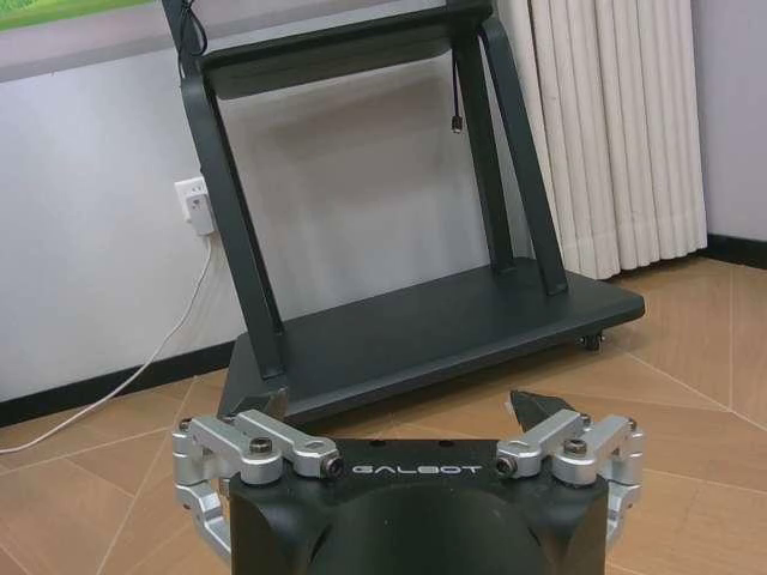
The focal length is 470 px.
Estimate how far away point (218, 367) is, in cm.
111.2
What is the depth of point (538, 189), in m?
0.833
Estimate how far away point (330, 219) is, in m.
1.076
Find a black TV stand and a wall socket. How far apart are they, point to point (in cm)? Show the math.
Black TV stand: pixel (348, 356), depth ≈ 80.2 cm
Wall socket: pixel (189, 191), depth ≈ 101.1 cm
Offset in the image plane ≈ 48.4 cm
Depth offset = 101.1 − 80.2 = 20.9 cm
Straight-line distance = √(offset in the image plane² + depth offset²) = √(48.4² + 20.9²) = 52.7 cm
